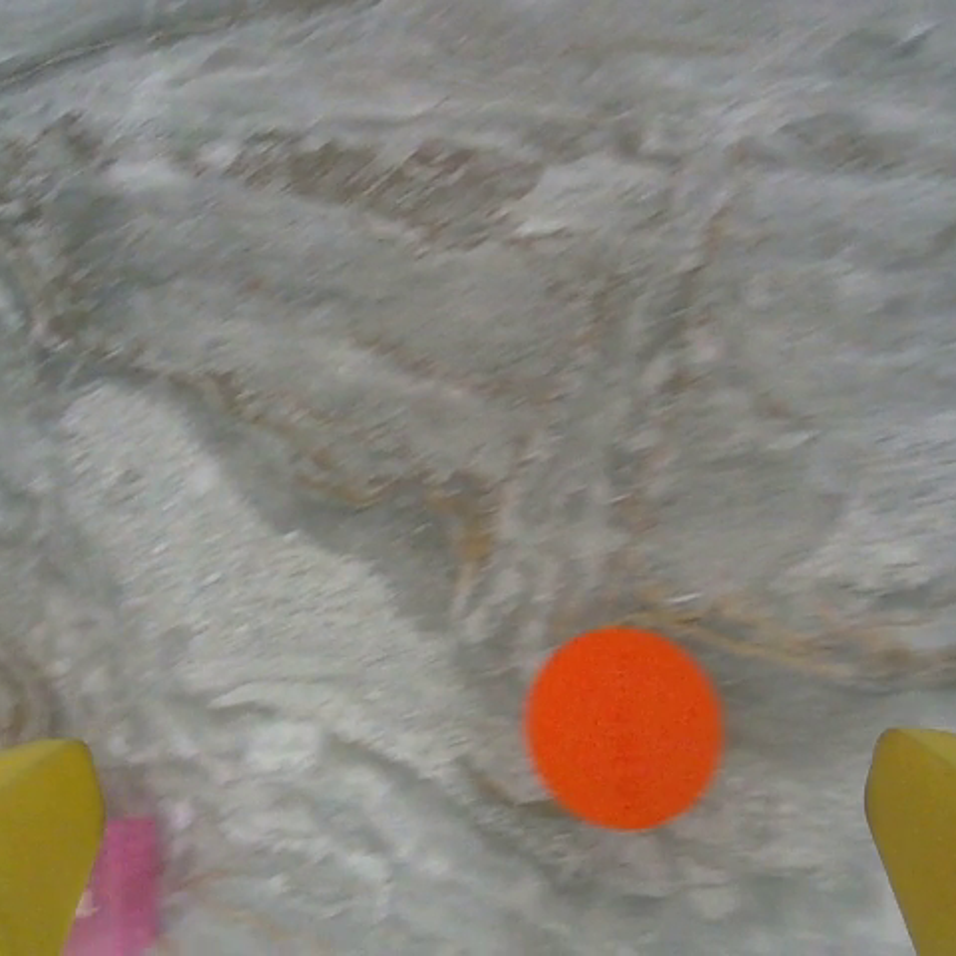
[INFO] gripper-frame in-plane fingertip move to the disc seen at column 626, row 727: right 0.037 meters, down 0.070 meters
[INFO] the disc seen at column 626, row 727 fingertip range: 0.115 meters
